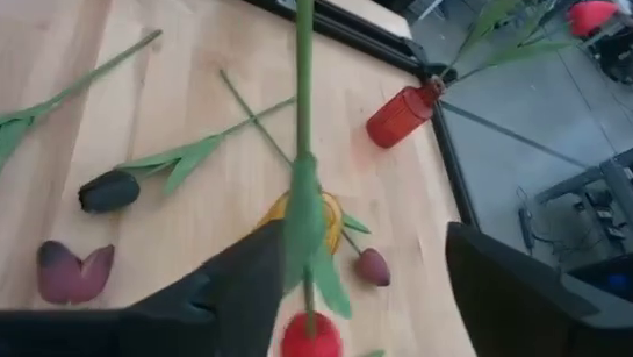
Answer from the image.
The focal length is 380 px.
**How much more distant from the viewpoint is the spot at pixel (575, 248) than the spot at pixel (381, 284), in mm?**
Roughly 2293 mm

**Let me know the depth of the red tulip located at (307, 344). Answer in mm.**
Roughly 204 mm

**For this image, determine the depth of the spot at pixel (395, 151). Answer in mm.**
Roughly 593 mm

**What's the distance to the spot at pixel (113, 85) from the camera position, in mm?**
Roughly 388 mm

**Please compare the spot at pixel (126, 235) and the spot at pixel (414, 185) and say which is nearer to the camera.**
The spot at pixel (126, 235)

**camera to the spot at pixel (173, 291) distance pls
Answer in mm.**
Roughly 65 mm

